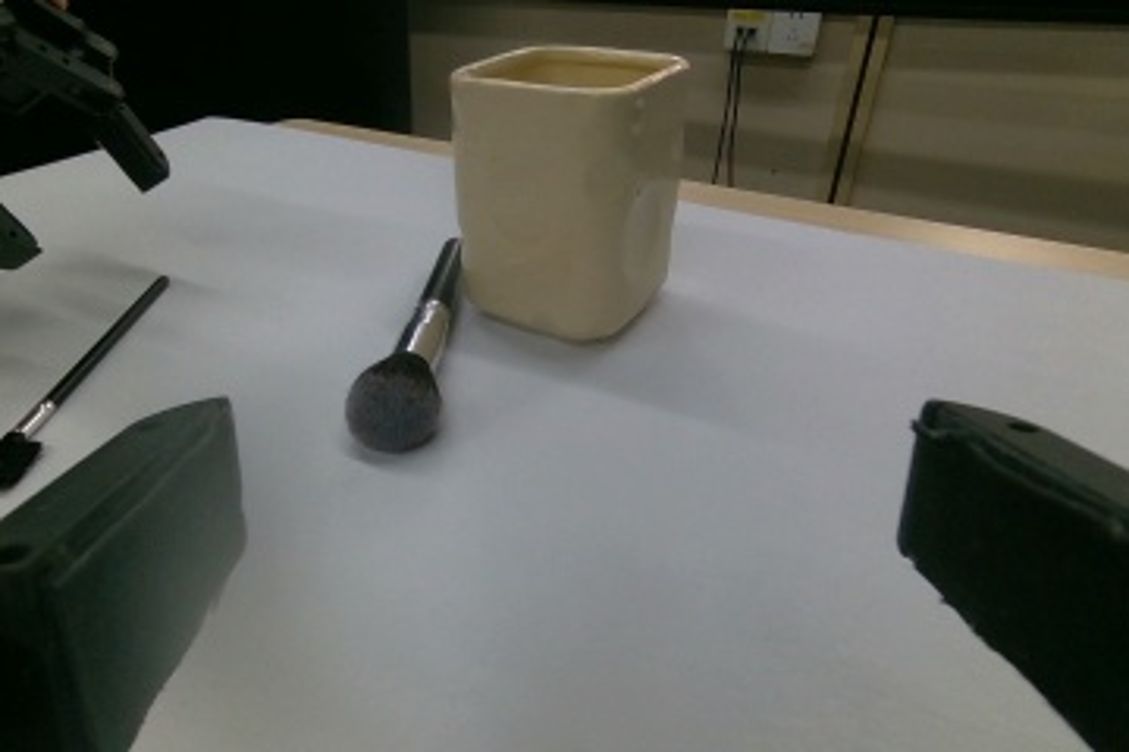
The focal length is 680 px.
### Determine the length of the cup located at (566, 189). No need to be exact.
Roughly 13 cm at its longest.

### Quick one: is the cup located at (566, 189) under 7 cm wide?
No.

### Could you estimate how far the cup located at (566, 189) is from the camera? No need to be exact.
It's about 26 cm away.

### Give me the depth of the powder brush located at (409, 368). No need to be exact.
25 cm.

